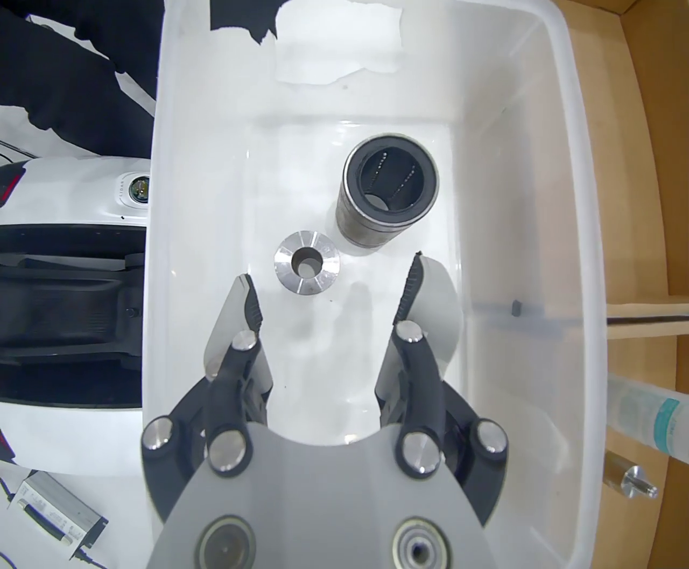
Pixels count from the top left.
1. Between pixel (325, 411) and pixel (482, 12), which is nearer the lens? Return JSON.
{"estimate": "pixel (482, 12)"}
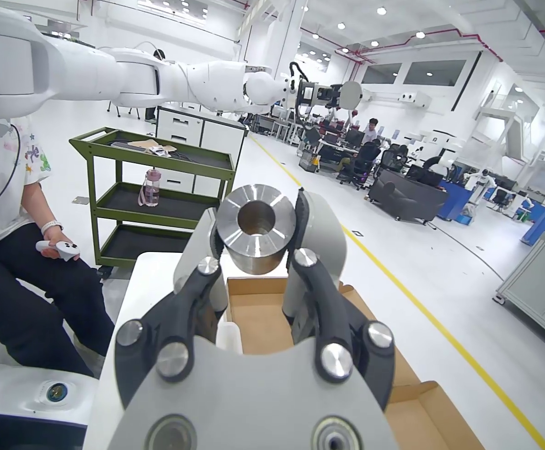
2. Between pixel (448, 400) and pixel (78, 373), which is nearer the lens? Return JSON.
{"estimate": "pixel (448, 400)"}
